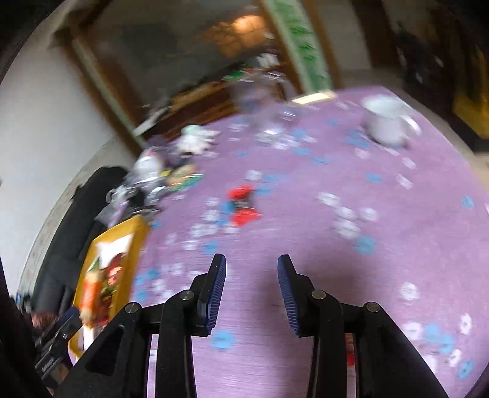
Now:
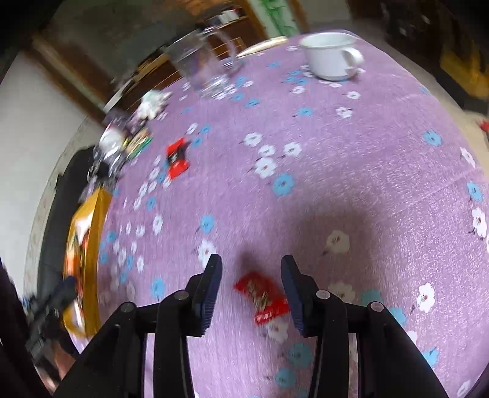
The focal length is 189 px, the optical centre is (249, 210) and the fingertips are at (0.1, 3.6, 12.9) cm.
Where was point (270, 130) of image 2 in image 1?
[343, 192]
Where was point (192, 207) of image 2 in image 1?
[270, 259]
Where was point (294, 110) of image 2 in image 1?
[363, 175]
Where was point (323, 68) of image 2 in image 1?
[383, 134]
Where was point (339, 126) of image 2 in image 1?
[404, 194]
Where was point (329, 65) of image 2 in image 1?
[389, 133]
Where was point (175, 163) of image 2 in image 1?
[242, 210]
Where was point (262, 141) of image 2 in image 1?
[338, 202]
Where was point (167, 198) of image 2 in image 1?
[235, 245]
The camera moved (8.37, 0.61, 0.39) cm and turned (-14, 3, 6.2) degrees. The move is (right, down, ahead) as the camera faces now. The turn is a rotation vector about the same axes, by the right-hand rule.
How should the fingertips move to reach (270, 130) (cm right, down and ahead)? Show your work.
In image 1: (343, 192)
Lens distortion: too large to triangulate
Depth ≈ 21.4 cm
Right of the camera ≈ 2.5 cm
Down from the camera ≈ -9.7 cm
Offset = (right, down, depth) - fingertips = (2.5, -9.7, 21.4) - (0.1, 3.6, 12.9) = (2.4, -13.3, 8.5) cm
If I closed now, would that point be between the fingertips? no
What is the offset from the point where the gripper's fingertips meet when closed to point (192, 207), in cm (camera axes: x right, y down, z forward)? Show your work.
In image 1: (270, 259)
Lens distortion: small
Without the rotation = (270, 259) rotated by (14, -3, -6.2) degrees = (262, 210)
Shift in x = 262 - 192 = 70 px
Pixels from centre = 262 - 249 = 13 px
Depth = (focal length · move right - pixels from centre · move ahead) / shift = (189 · 8.37 - 13 · 0.39) / 70 = (1581.93 - 5.07) / 70 = 1576.86 / 70 = 22.5 cm
Right of the camera ≈ -7.0 cm
Down from the camera ≈ -0.4 cm
Offset = (right, down, depth) - fingertips = (-7.0, -0.4, 22.5) - (0.1, 3.6, 12.9) = (-7.1, -4.0, 9.6) cm
If I closed now, would that point be between the fingertips? no
